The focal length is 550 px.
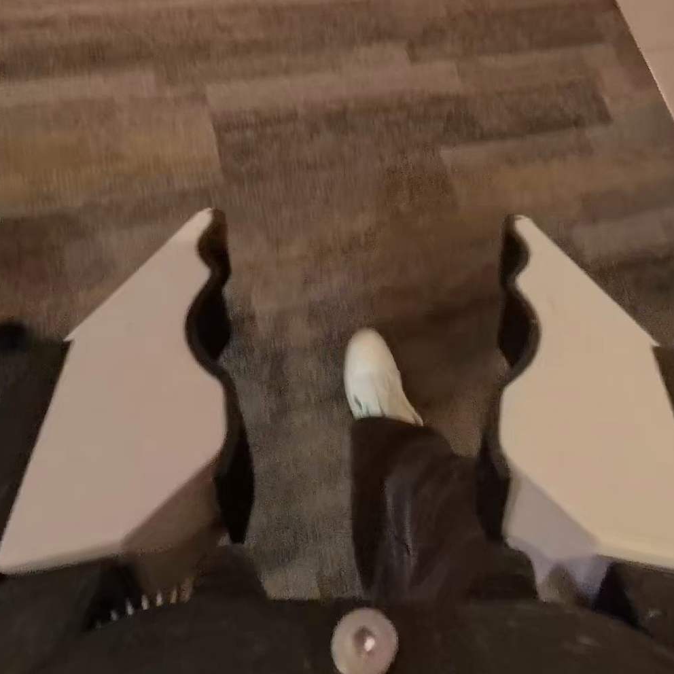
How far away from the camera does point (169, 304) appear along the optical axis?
102 mm

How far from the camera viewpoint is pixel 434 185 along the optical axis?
48.56 inches

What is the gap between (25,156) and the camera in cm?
112.5

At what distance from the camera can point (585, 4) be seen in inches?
55.52

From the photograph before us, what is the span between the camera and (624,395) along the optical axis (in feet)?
0.264

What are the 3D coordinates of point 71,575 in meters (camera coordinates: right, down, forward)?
(-0.028, 0.025, 0.065)

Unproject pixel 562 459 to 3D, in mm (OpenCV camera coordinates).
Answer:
(30, 16, 73)

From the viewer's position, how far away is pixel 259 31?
4.136 feet

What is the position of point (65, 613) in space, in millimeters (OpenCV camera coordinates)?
(-27, 27, 62)

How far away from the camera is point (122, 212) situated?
3.689ft

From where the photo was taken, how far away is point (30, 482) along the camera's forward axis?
0.243 feet

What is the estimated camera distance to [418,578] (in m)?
0.481
